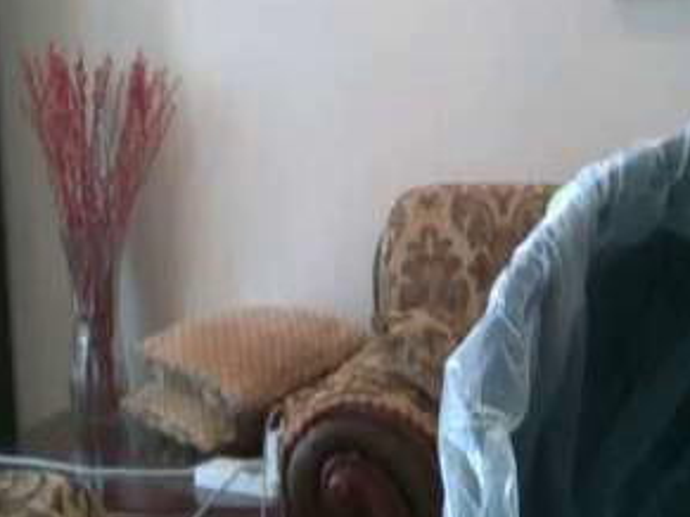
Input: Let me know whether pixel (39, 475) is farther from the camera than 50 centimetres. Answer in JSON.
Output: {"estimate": true}
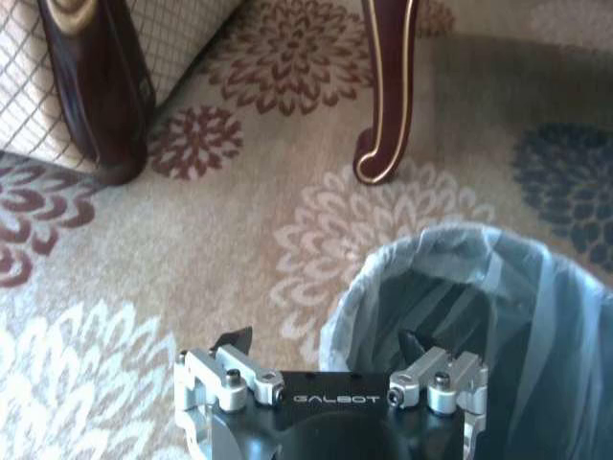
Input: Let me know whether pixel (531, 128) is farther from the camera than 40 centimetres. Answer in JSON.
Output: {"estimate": true}
